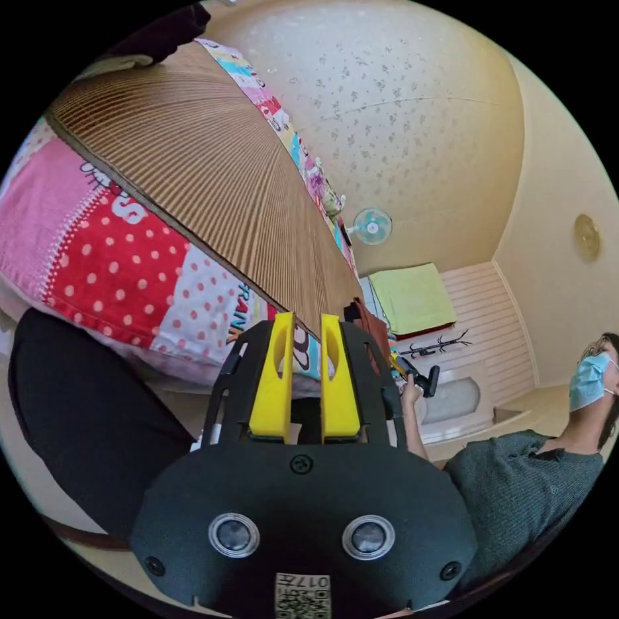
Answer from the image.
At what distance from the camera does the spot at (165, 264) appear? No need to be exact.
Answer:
14 centimetres or so.
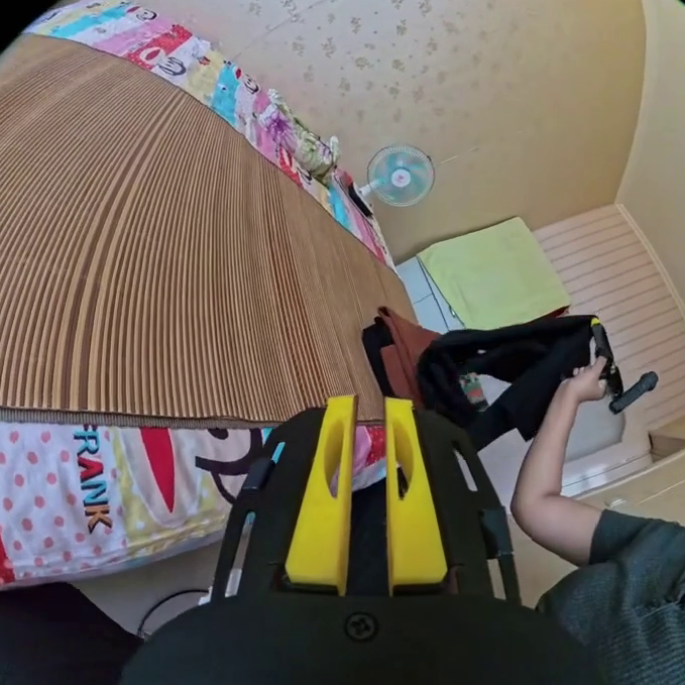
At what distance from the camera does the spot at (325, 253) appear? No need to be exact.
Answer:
76 centimetres or so.
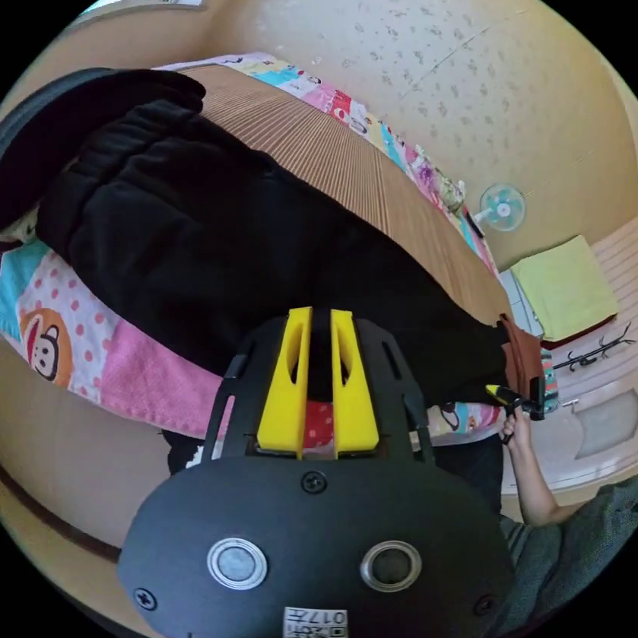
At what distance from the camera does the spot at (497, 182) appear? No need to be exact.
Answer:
104 centimetres or so.
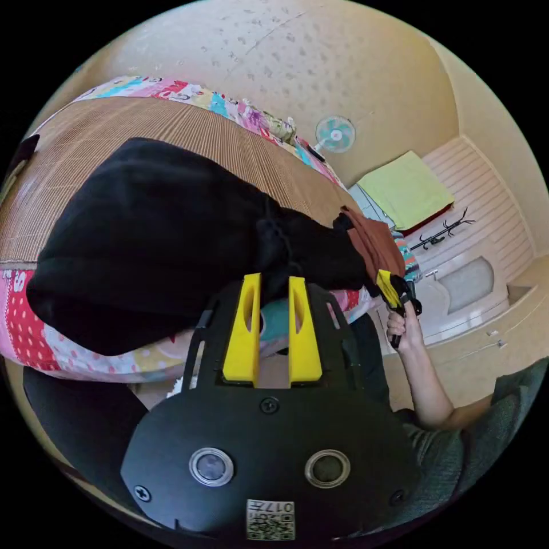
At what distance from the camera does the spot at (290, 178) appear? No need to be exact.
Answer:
51 centimetres or so.
